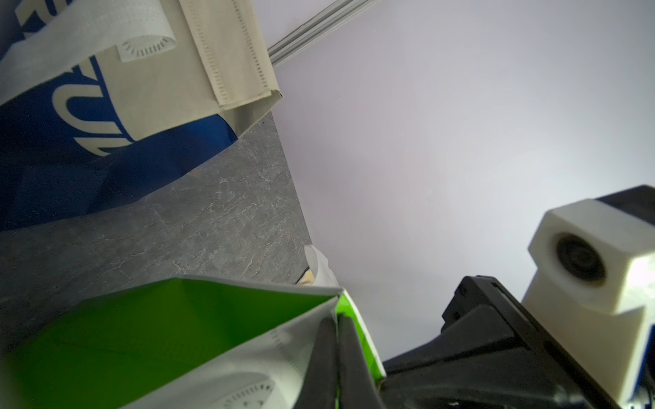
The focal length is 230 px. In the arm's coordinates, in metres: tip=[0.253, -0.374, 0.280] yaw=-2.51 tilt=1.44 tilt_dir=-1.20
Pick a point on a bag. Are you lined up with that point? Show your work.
Bag: at (110, 125)
Spot straight below the gripper: (33, 391)
Offset right in the image: about -0.094 m, after correcting for the viewing angle (in raw pixels, the point is right of the landing spot)
Offset up in the image: about 0.085 m
Image right, in the arm's axes = (cos(yaw), sin(yaw)) = (cos(-2.51), sin(-2.51)) = (-0.807, -0.590)
Image up, in the arm's axes = (-sin(yaw), cos(yaw)) = (0.590, -0.807)
Move = offset right * image right + offset up * image up = -0.094 * (-0.807, -0.590) + 0.085 * (0.590, -0.807) = (0.126, -0.013) m
New position = tip + move = (0.253, -0.374) + (0.126, -0.013) = (0.379, -0.387) m
Length of the move = sqrt(0.126^2 + (-0.013)^2) = 0.127 m
Lined up (within 0.02 m)? 0.127 >= 0.02, so no
